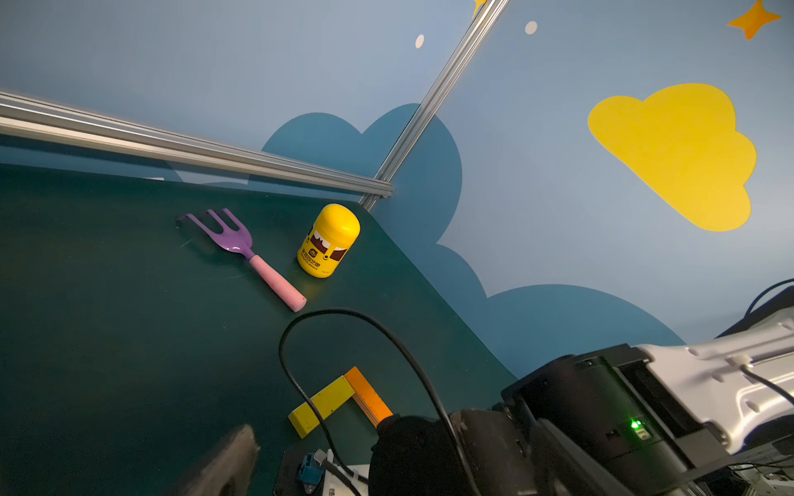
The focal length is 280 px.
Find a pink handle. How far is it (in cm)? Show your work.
Pixel: (279, 284)
Opposite edges: (252, 257), (302, 307)
Apparent span = √((302 − 252)² + (307 − 257)²) = 71 px
Real span ≈ 9.9 cm
Depth = focal length × real span / apparent span = 280 × 9.9 / 71 = 39.0 cm
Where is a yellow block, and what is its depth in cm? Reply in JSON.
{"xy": [337, 391], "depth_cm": 35.0}
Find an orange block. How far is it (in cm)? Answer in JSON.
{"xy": [368, 400], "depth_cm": 37.0}
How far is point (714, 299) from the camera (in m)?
0.539
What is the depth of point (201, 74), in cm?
37.7
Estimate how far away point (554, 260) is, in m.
0.655
